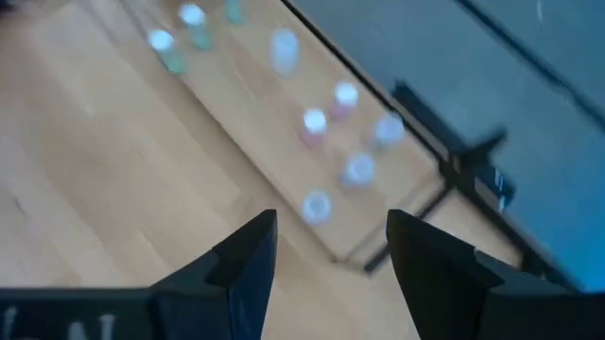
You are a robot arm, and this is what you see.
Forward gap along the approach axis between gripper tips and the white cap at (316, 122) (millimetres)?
Roughly 266mm.

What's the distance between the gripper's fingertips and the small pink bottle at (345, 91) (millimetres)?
About 293mm.

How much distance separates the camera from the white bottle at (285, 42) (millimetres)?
Maybe 392mm.

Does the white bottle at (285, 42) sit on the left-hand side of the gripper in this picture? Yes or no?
Yes

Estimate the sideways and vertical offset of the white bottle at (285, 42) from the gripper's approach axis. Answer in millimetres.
Shift 34mm to the left and 70mm up.

